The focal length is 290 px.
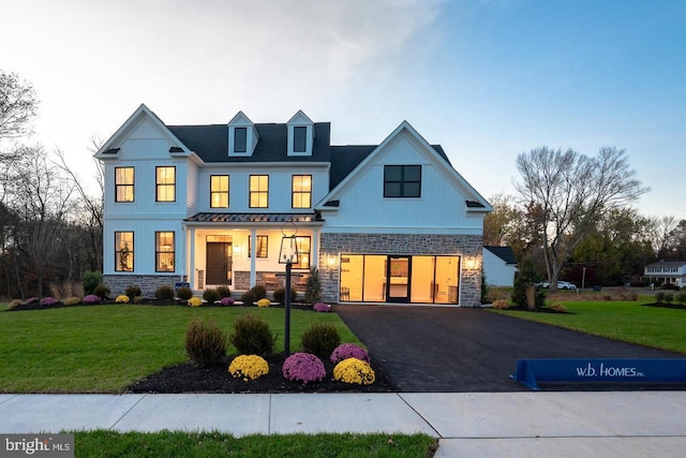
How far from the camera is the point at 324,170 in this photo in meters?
15.5

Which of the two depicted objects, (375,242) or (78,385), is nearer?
(78,385)

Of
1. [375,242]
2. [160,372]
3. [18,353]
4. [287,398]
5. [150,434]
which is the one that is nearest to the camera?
[150,434]

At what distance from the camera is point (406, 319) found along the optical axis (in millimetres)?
10734

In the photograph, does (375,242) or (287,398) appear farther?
(375,242)

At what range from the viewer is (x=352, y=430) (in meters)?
3.28

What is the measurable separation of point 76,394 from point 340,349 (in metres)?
3.87

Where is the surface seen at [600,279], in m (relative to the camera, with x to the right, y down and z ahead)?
(38.93, 7.61, 44.47)

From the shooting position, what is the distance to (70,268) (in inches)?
1035

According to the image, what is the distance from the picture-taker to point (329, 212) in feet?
45.4

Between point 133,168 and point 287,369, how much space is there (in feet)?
48.0

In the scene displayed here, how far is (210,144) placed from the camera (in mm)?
16578

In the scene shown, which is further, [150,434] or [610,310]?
[610,310]

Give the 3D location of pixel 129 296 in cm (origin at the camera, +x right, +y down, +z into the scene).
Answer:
(-953, 301, 1312)

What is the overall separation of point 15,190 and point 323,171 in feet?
73.9

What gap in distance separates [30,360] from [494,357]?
912 cm

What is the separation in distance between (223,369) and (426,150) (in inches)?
471

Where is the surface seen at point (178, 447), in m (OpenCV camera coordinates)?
(-1.61, 2.13, 2.88)

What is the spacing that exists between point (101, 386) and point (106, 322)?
582cm

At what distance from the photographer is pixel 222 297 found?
13352mm

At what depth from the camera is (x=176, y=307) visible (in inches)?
470

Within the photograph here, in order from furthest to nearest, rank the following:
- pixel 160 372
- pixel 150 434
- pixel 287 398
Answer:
pixel 160 372, pixel 287 398, pixel 150 434

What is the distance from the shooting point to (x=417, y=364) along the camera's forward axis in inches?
230
